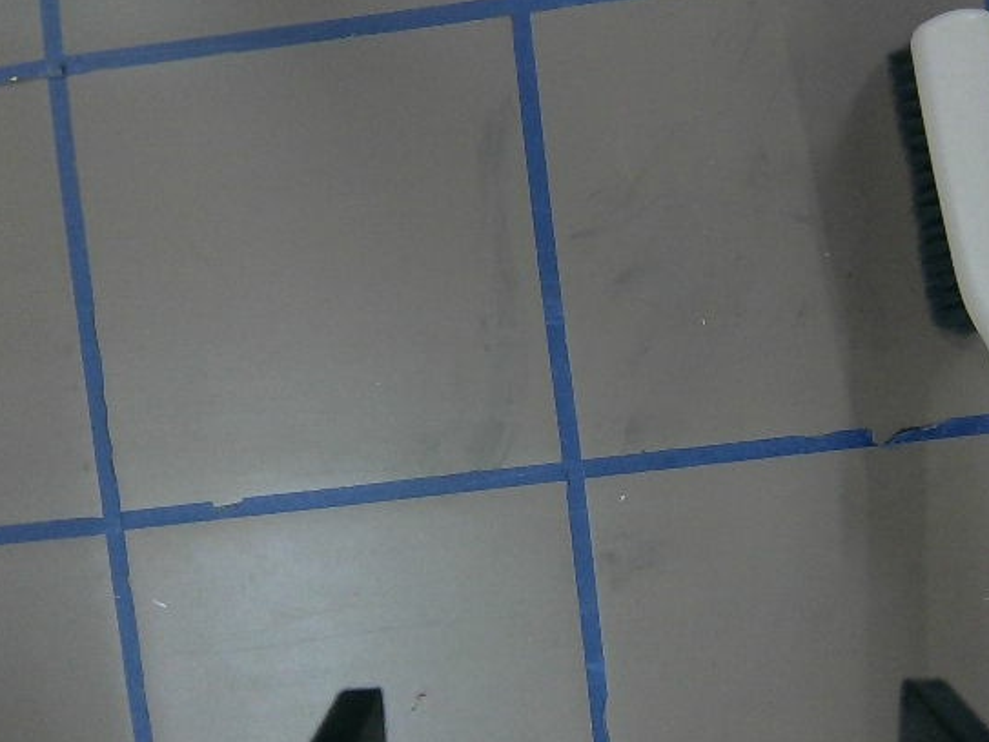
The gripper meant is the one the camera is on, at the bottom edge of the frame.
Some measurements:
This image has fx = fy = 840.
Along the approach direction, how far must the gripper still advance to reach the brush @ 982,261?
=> Close to 22.4 centimetres.
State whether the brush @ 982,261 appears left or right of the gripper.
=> Going by the photo, right.
